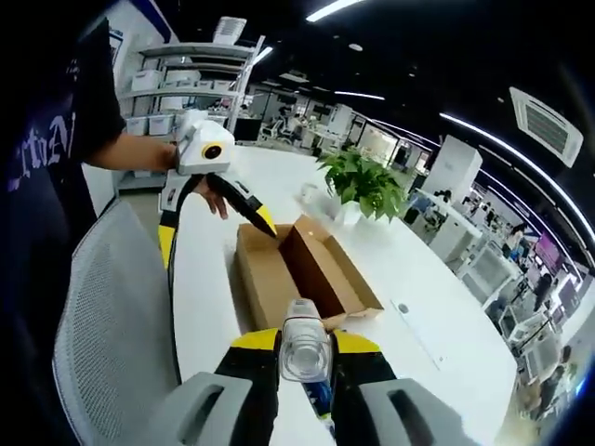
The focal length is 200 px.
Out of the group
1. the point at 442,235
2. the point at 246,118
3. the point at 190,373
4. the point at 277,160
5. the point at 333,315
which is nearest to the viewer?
the point at 190,373

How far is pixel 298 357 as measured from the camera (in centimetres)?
8.8

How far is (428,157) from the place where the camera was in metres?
4.722

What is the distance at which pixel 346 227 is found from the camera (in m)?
0.832

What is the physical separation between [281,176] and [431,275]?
96.0cm

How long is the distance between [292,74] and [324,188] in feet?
18.970

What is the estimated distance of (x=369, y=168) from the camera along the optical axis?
25.66 inches

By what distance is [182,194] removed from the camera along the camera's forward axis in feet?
0.680

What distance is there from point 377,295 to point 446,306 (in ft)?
1.176

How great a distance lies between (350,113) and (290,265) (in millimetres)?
6573

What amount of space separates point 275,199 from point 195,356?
690 millimetres

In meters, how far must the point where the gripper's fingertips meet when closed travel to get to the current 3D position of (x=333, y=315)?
0.271

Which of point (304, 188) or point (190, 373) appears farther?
point (304, 188)

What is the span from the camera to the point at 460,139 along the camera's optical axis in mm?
3607

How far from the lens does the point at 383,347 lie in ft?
1.309

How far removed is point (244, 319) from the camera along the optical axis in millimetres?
367

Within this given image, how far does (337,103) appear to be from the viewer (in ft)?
17.422

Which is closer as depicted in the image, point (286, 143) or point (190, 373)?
point (190, 373)

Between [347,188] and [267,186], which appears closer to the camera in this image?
[347,188]

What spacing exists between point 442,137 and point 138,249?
21.616 feet

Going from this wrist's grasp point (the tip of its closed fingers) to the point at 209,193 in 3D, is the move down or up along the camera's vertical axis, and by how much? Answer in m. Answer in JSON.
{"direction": "up", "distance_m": 0.131}

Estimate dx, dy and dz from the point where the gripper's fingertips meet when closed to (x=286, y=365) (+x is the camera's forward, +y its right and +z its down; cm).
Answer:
(-4.1, -2.1, 1.0)

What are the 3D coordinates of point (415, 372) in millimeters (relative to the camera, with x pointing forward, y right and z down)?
(352, 273, 331)

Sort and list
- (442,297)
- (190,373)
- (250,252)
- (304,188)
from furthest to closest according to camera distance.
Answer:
(304,188) > (442,297) > (250,252) > (190,373)

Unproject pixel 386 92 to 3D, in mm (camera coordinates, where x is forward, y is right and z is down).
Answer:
(3613, 2034, -3728)

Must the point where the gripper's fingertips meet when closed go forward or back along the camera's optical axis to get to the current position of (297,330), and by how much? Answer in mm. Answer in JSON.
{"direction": "back", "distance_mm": 21}

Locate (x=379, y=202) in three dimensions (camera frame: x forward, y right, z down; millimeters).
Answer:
(713, 287, -146)
